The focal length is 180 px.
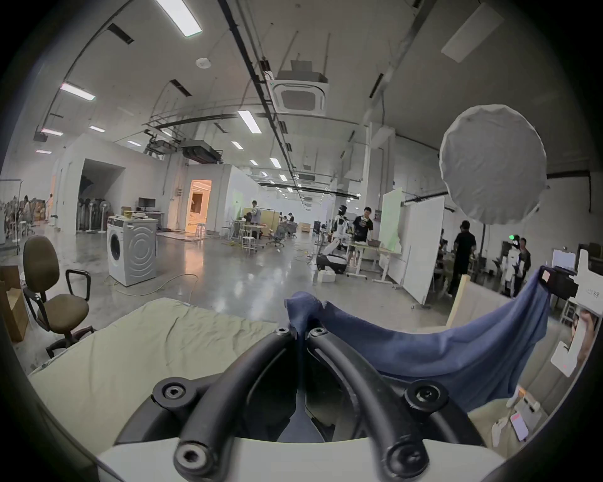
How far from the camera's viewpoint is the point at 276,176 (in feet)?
24.22

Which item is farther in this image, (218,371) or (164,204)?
(164,204)

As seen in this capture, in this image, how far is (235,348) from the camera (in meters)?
0.65

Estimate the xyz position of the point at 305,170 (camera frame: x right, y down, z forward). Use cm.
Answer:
(17.6, -329.5, 781.2)

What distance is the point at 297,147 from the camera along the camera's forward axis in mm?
8010

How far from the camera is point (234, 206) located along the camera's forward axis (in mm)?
6951

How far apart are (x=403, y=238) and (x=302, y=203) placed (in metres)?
4.63

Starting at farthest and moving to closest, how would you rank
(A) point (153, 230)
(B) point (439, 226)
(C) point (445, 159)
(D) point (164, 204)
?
1. (D) point (164, 204)
2. (B) point (439, 226)
3. (A) point (153, 230)
4. (C) point (445, 159)

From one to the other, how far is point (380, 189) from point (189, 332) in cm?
615.5

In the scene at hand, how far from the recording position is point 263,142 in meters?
6.92

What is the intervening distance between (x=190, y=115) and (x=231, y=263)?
258.17 inches

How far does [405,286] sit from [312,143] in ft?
23.87

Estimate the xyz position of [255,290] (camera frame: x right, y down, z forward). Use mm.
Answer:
(-695, 725, 2544)

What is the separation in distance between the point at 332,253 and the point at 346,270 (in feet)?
1.67

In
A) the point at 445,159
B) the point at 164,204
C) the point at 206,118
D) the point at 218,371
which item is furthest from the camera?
the point at 164,204

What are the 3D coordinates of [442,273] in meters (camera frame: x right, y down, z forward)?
(3.747, 0.839, 3.778)

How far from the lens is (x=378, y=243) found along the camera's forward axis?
12.773 ft

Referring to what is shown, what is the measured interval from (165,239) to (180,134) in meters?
4.32

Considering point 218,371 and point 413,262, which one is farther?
point 413,262

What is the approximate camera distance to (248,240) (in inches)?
210.46

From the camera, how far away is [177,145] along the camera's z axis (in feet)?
17.58

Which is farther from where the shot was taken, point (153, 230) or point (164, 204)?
point (164, 204)

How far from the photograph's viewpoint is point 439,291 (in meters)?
3.11
